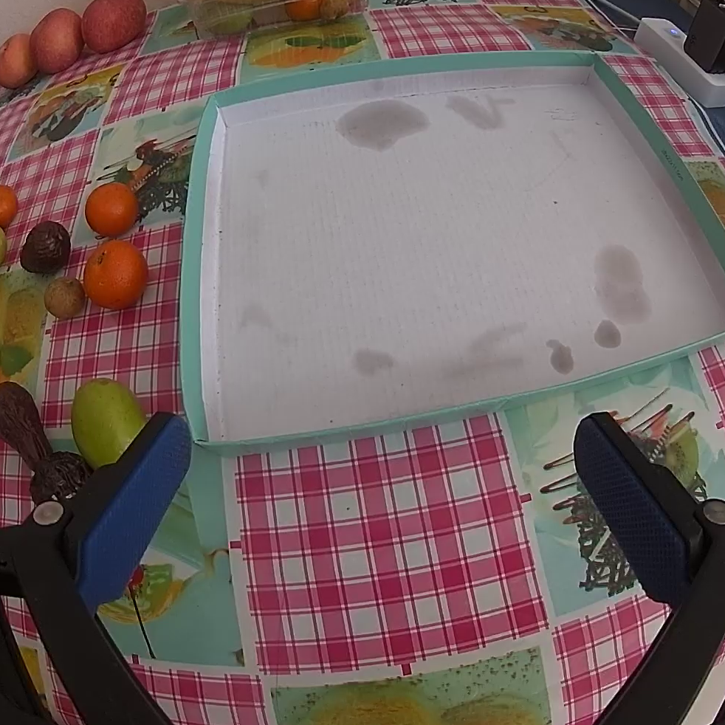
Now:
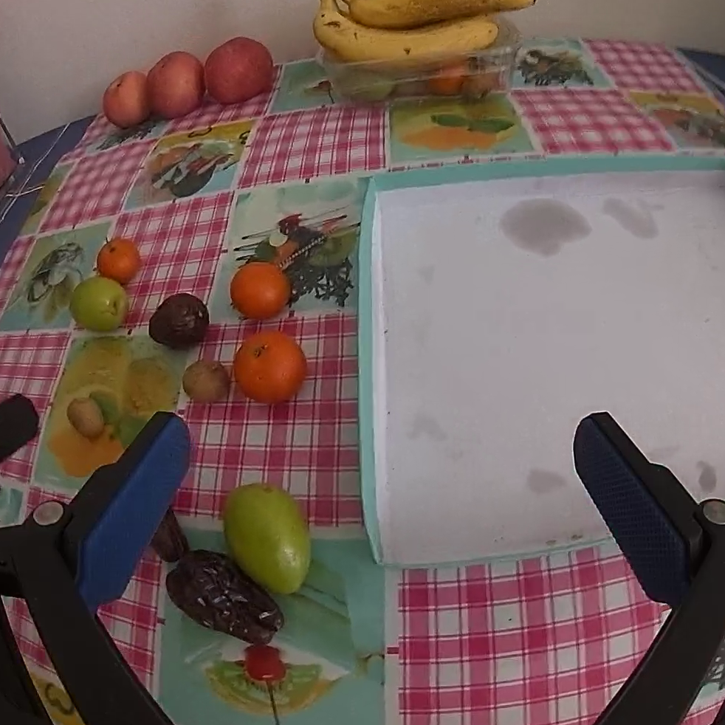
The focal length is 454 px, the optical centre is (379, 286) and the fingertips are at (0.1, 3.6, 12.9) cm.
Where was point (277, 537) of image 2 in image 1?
[110, 425]
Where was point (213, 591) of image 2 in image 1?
[64, 487]
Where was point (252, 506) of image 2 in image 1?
[89, 399]
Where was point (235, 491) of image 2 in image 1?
[78, 387]
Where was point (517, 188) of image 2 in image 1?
[356, 92]
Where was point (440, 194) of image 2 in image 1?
[278, 104]
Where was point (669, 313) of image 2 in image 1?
[514, 197]
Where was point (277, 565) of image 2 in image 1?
[112, 453]
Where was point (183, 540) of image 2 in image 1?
[48, 450]
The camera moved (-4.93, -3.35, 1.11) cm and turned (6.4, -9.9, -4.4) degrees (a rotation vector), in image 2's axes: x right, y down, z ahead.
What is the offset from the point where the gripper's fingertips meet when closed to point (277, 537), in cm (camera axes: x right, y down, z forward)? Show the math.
Match in image 1: (110, 425)
Lens distortion: too large to triangulate
Depth ≈ 16.7 cm
Right of the camera ≈ -4.3 cm
Down from the camera ≈ 10.6 cm
From the fingertips = (right, down, depth) - fingertips = (-4.3, 10.6, 16.7) - (0.1, 3.6, 12.9) = (-4.4, 7.0, 3.8) cm
Between the fingers? no
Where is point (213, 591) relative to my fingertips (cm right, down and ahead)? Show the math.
Match in image 1: (64, 487)
Lens distortion: too large to triangulate
Depth ≈ 15.4 cm
Right of the camera ≈ -7.2 cm
Down from the camera ≈ 13.2 cm
From the fingertips = (right, down, depth) - fingertips = (-7.2, 13.2, 15.4) - (0.1, 3.6, 12.9) = (-7.3, 9.6, 2.5) cm
Between the fingers? no
